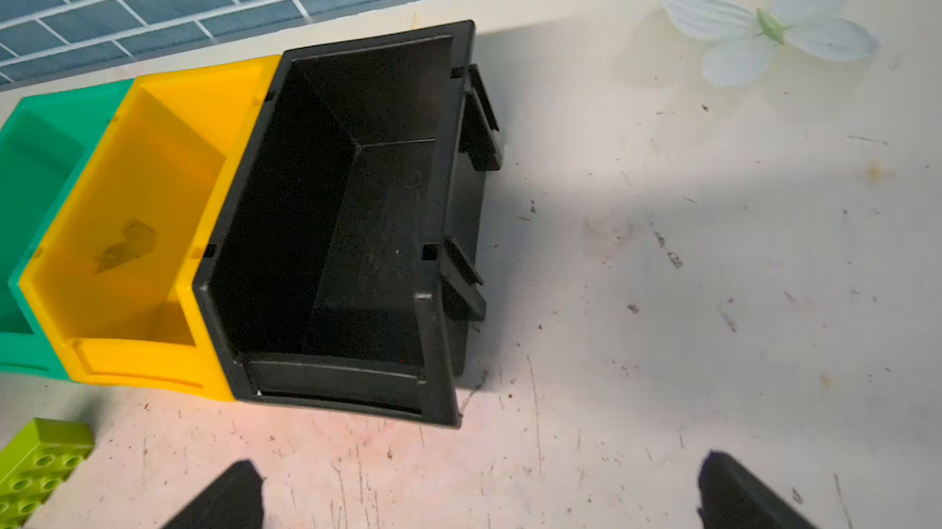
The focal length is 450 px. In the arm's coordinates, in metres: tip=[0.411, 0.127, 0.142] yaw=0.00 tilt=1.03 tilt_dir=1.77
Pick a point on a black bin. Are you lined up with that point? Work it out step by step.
Black bin: pixel (336, 284)
Going straight down, the gripper lands at: (559, 493)
Offset right in the picture ≈ -0.125 m
Offset up in the picture ≈ 0.108 m
Picture right, in the arm's axes = (cos(yaw), sin(yaw)) = (cos(0.00), sin(0.00)) = (1.000, 0.000)
Picture up, in the arm's axes = (-sin(yaw), cos(yaw)) = (0.000, 1.000)
Move = offset right × picture right + offset up × picture up = -0.125 × (1.000, 0.000) + 0.108 × (0.000, 1.000) = (-0.125, 0.108) m
Target = tip + move = (0.411, 0.127) + (-0.125, 0.108) = (0.286, 0.235) m
Length of the move = √((-0.125)² + 0.108²) = 0.165 m
Lined up (within 0.02 m)? 0.165 ≥ 0.02, so no
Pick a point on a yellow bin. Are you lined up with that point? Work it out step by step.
Yellow bin: pixel (106, 279)
Going straight down, the gripper lands at: (559, 493)
Offset right in the picture ≈ -0.260 m
Offset up in the picture ≈ 0.112 m
Picture right, in the arm's axes = (cos(yaw), sin(yaw)) = (cos(0.00), sin(0.00)) = (1.000, 0.000)
Picture up, in the arm's axes = (-sin(yaw), cos(yaw)) = (0.000, 1.000)
Move = offset right × picture right + offset up × picture up = -0.260 × (1.000, 0.000) + 0.112 × (0.000, 1.000) = (-0.260, 0.112) m
Target = tip + move = (0.411, 0.127) + (-0.260, 0.112) = (0.151, 0.239) m
Length of the move = √((-0.260)² + 0.112²) = 0.283 m
Lined up (within 0.02 m)? 0.283 ≥ 0.02, so no
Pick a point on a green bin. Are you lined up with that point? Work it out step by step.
Green bin: pixel (9, 198)
Going straight down, the gripper lands at: (559, 493)
Offset right in the picture ≈ -0.373 m
Offset up in the picture ≈ 0.182 m
Picture right, in the arm's axes = (cos(yaw), sin(yaw)) = (cos(0.00), sin(0.00)) = (1.000, 0.000)
Picture up, in the arm's axes = (-sin(yaw), cos(yaw)) = (0.000, 1.000)
Move = offset right × picture right + offset up × picture up = -0.373 × (1.000, 0.000) + 0.182 × (0.000, 1.000) = (-0.373, 0.182) m
Target = tip + move = (0.411, 0.127) + (-0.373, 0.182) = (0.038, 0.309) m
Length of the move = √((-0.373)² + 0.182²) = 0.415 m
Lined up (within 0.02 m)? 0.415 ≥ 0.02, so no
